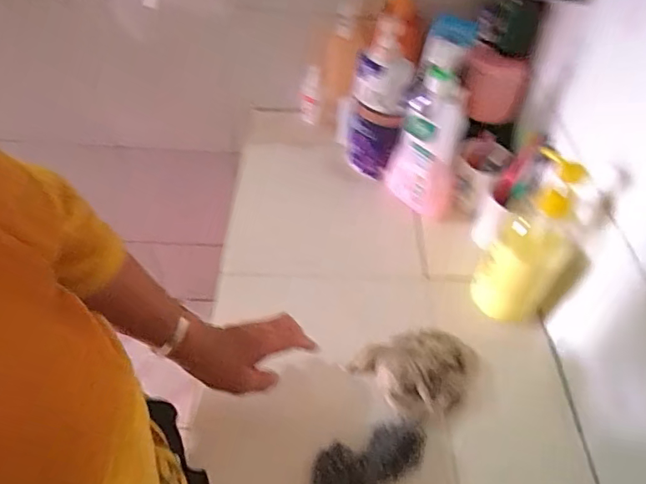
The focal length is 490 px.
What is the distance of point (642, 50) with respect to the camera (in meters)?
0.499

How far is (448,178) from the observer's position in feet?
2.525

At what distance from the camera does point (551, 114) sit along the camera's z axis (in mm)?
673

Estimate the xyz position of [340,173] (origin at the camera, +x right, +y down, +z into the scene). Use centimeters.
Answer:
(3.2, -12.6, 86.5)

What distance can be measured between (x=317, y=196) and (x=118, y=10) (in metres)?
0.418

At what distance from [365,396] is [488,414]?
17.0 cm

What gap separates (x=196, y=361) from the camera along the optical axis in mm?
496

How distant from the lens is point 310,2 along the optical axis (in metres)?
0.790

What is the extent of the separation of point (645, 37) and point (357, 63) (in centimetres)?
36.7

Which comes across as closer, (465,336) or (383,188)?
(465,336)

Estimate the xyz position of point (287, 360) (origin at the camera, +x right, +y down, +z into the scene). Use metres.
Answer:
(-0.043, 0.147, 0.619)

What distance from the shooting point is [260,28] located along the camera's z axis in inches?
32.54

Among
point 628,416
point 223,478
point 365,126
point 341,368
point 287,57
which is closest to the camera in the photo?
point 628,416

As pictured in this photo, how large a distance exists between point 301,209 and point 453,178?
272 millimetres

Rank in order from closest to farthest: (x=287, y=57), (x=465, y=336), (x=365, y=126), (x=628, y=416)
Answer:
(x=628, y=416) → (x=465, y=336) → (x=365, y=126) → (x=287, y=57)

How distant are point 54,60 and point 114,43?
106mm

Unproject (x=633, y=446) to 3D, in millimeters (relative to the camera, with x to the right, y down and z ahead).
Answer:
(319, 207, 498)

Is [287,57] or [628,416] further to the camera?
[287,57]

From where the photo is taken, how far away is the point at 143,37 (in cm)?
69.5

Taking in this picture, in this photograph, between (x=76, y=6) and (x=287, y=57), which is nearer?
(x=76, y=6)

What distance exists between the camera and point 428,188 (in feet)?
2.492

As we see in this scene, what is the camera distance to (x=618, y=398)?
51.4 cm

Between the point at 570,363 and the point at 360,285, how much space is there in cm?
29.9
